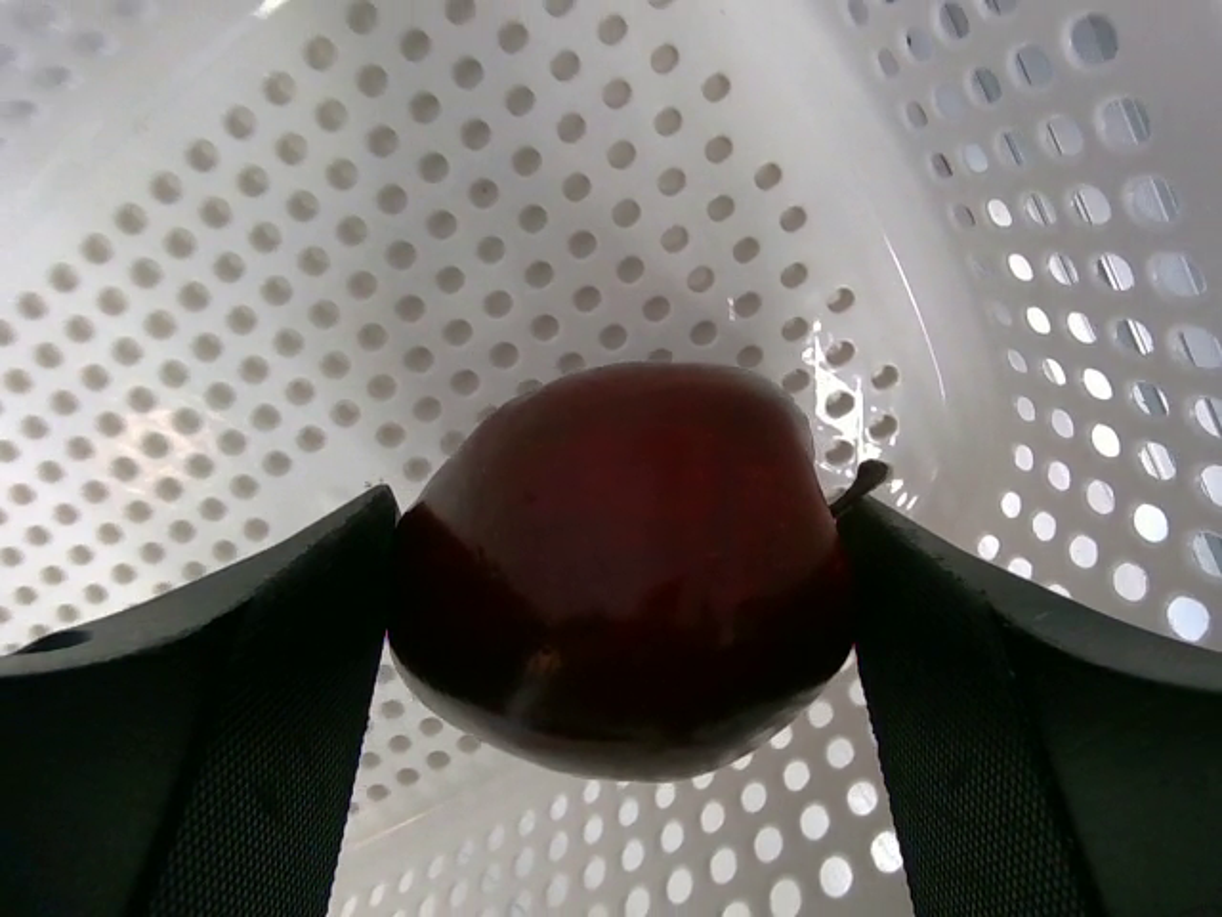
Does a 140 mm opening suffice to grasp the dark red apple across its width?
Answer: yes
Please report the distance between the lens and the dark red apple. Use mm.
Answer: ~103 mm
